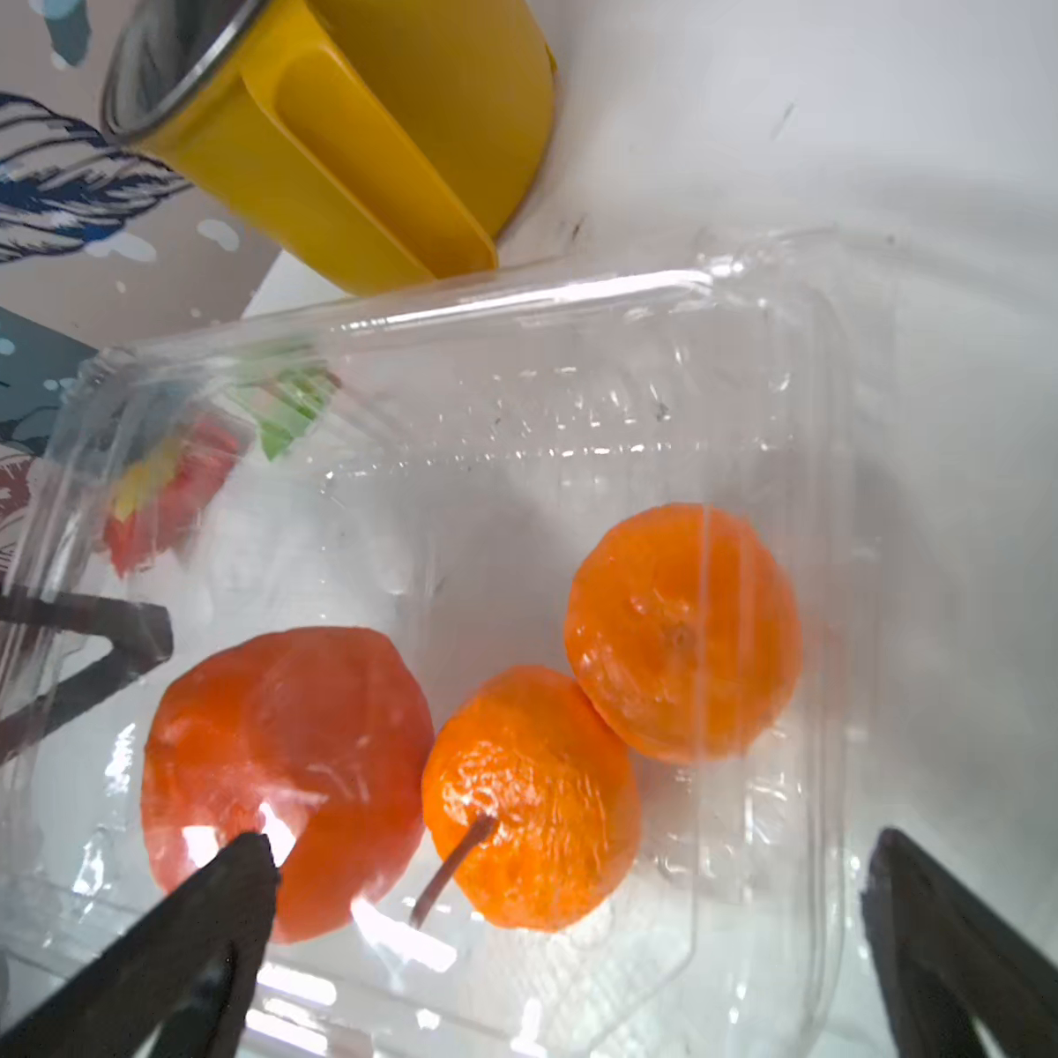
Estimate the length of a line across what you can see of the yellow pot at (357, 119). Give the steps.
Real size ≈ 16.0 cm
Opposite edges: (136, 147), (545, 147)
Size in the image = 545 - 136 = 409 px
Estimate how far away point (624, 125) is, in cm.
26.1
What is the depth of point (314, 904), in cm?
14.2
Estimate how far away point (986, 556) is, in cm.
15.0
